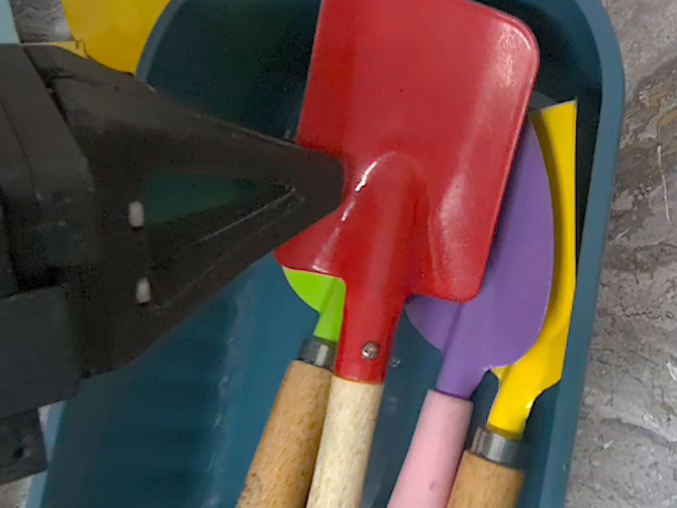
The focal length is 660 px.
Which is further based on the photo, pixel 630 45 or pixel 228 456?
pixel 228 456

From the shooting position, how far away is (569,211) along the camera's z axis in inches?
8.02

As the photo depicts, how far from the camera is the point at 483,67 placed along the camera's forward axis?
0.672 feet

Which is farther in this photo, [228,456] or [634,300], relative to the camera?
[228,456]

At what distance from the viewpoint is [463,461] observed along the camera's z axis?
22.3 cm

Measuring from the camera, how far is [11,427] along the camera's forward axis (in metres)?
0.16

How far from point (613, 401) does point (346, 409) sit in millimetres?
91

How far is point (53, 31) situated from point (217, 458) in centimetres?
22.0

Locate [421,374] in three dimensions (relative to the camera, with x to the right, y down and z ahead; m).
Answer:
(0.031, 0.041, 0.248)

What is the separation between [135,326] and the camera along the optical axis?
18.9 cm

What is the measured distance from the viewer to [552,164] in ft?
0.68

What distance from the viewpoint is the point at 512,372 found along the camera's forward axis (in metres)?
0.21

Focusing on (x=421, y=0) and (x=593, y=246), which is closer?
(x=593, y=246)

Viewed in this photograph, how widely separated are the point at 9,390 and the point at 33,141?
0.04m

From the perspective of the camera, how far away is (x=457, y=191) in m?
0.21

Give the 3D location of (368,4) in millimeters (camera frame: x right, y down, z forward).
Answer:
(11, -72, 215)

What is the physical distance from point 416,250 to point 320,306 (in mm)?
50
